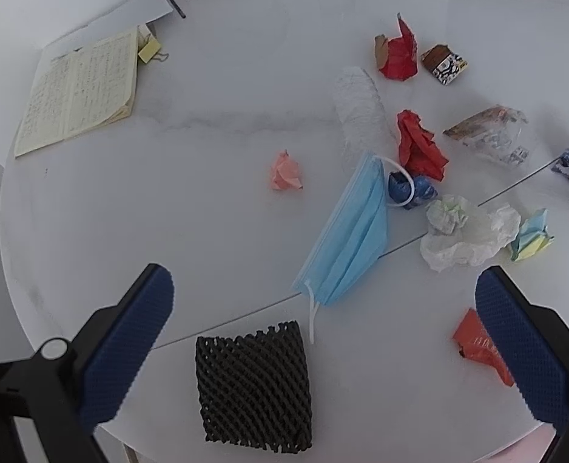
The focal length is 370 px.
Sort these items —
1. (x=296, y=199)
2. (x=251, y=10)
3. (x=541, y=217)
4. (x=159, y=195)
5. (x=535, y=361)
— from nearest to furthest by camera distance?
(x=535, y=361) → (x=541, y=217) → (x=296, y=199) → (x=159, y=195) → (x=251, y=10)

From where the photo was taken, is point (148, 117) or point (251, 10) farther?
point (251, 10)

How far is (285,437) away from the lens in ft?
1.023

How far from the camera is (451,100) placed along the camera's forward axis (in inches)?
17.44

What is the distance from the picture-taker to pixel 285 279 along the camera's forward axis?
0.399 meters

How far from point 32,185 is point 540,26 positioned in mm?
948

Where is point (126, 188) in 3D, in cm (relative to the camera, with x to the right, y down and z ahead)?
(-22.8, -5.4, 50.1)

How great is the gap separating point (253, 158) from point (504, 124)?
320 millimetres

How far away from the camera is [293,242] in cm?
41.4

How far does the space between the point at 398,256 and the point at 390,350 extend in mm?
100

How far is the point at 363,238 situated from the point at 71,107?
57.7 cm

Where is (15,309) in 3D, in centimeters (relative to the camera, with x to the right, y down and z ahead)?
(-41.7, 13.9, 46.1)

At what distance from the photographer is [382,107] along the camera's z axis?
460 millimetres

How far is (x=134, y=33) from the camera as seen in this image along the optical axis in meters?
0.603

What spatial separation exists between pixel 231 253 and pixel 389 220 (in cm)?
18.1

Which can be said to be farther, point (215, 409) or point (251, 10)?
point (251, 10)

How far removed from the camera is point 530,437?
279mm

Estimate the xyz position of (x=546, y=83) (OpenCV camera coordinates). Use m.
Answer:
(0.387, -0.205, 0.419)

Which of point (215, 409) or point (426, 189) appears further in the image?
point (426, 189)

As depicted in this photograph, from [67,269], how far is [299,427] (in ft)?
1.224

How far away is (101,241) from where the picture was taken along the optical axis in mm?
474

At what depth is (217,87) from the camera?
1.786ft

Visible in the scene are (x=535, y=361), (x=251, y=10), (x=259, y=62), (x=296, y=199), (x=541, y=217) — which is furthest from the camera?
(x=251, y=10)
